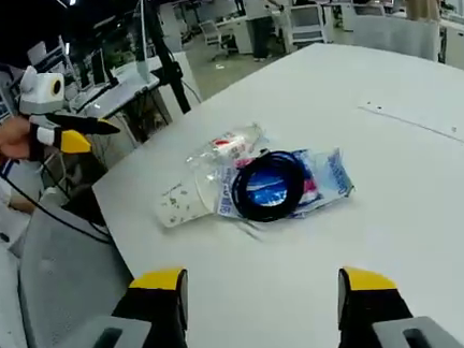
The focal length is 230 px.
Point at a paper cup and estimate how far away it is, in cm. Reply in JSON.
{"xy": [179, 205], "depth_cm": 31.4}
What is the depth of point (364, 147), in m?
0.39
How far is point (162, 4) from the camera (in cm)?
402.0
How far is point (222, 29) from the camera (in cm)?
404.7
